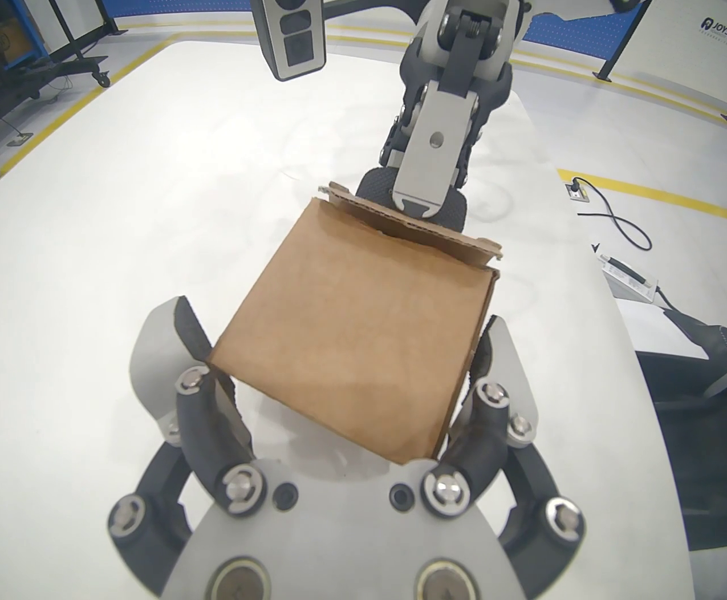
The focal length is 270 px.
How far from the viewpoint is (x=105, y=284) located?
0.182 meters

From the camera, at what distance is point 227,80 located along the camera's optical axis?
36.1cm

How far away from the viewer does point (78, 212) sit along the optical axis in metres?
0.213

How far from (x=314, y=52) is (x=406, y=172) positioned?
0.115 metres

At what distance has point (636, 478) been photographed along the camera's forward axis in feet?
0.520

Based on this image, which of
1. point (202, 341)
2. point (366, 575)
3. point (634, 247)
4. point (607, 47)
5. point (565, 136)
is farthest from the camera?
point (607, 47)

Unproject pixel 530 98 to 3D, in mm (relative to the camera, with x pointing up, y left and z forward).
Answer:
(1391, -1159, 1874)

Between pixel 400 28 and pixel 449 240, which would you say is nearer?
pixel 449 240

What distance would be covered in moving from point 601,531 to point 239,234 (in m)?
0.310

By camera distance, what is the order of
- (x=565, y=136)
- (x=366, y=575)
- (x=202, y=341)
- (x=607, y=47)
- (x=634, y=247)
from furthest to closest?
(x=607, y=47) → (x=565, y=136) → (x=634, y=247) → (x=202, y=341) → (x=366, y=575)

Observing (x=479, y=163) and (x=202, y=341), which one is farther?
(x=479, y=163)

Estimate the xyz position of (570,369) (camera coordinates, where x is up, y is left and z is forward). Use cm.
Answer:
(-4.9, -14.7, 19.4)

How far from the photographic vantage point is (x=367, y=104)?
1.186 ft

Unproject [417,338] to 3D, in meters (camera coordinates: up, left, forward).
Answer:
(-0.014, -0.020, 0.102)

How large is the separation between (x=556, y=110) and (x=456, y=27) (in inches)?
96.11

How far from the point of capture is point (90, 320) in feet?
0.546

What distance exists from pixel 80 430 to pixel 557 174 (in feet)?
1.615

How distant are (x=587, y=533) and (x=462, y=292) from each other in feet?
0.521

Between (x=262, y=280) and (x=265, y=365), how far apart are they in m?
0.034

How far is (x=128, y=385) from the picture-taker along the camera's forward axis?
15.0cm

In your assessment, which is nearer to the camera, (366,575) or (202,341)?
(366,575)

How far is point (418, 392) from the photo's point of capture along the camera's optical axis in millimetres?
94

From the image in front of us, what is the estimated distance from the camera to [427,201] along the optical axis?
0.110 metres
